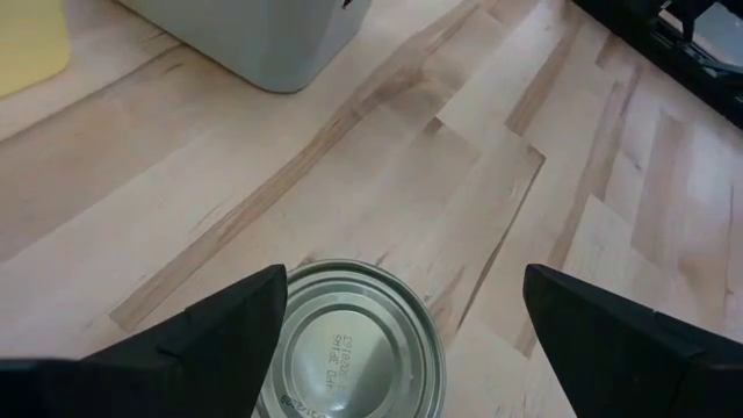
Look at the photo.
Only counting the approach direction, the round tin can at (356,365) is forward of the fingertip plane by 1.8 in.
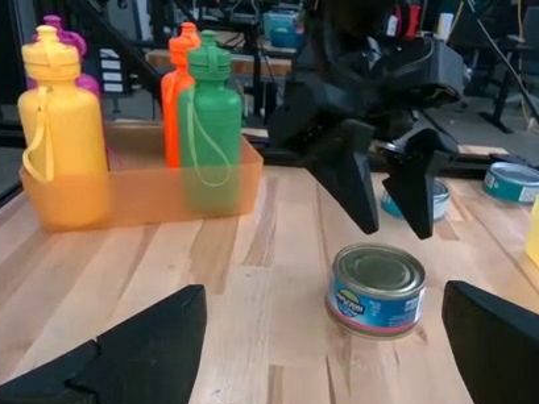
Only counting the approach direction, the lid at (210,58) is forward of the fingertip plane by 15.5 in.
